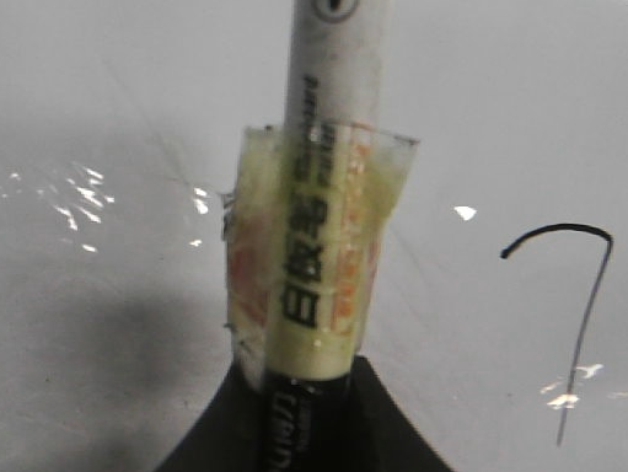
depth of the marker at 320,241
Report lengths in inches. A rough figure will do. Number only.
3
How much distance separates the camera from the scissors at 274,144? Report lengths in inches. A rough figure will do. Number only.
can't see any scissors
